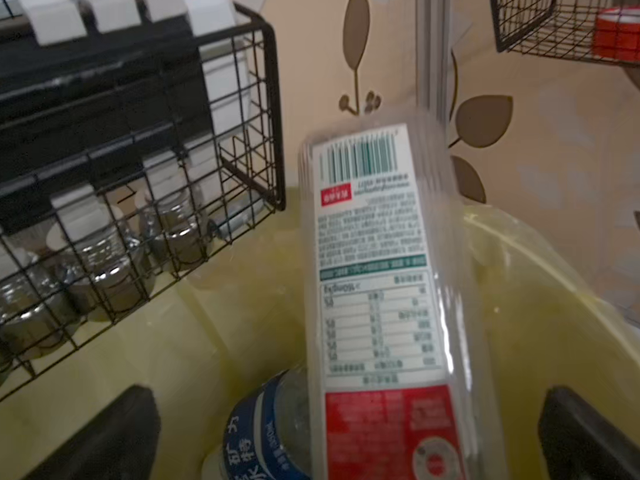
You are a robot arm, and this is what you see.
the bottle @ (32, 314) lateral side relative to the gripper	left
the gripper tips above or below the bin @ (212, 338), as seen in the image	below
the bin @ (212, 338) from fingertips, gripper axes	left by 8.5 centimetres, then down by 10.4 centimetres, then forward by 12.1 centimetres
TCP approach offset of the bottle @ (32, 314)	3.4 centimetres
